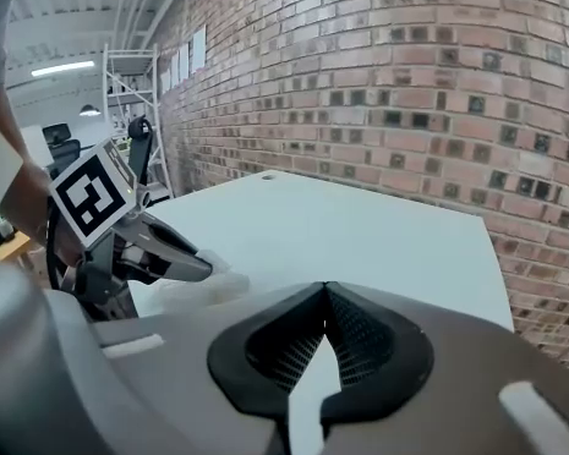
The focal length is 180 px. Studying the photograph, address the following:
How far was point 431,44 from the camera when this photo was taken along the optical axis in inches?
8.60

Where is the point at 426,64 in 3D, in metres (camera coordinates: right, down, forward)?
(0.341, -0.403, 0.256)

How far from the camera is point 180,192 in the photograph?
209.1 centimetres

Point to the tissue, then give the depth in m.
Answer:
(215, 281), 0.278 m

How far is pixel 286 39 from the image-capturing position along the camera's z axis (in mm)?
477

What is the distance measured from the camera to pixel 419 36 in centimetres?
22.5

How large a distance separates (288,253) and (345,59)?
22.59 inches

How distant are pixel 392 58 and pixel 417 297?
1.867 feet

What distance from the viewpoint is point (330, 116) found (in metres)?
0.514

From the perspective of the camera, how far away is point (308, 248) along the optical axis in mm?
326

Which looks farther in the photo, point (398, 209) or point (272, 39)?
point (272, 39)

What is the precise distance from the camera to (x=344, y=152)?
54.1cm

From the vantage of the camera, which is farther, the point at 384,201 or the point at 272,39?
the point at 272,39

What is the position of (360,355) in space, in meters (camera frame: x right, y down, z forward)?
(0.031, 0.059, 0.072)

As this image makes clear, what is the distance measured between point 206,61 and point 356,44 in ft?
3.319

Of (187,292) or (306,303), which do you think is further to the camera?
(187,292)

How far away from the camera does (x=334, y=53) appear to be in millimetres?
399

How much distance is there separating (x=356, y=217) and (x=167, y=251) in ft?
1.194
